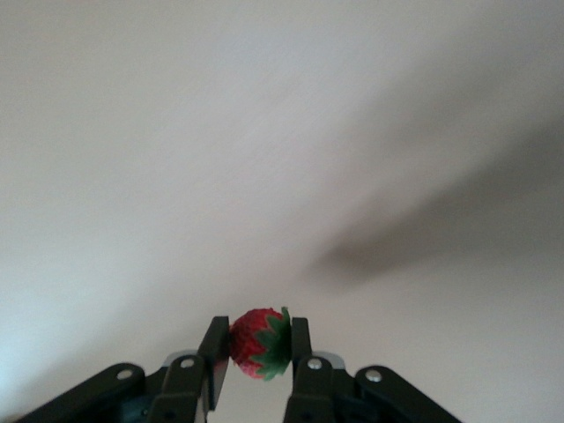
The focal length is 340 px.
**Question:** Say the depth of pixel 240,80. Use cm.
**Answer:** 21.1 centimeters

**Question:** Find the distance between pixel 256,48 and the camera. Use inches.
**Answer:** 8.0 inches

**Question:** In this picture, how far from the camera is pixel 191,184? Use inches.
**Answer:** 9.5 inches

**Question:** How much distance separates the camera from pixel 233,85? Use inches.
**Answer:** 8.4 inches

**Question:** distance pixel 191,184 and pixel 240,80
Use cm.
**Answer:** 7.9 centimeters

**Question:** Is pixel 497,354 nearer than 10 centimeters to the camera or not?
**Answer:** no

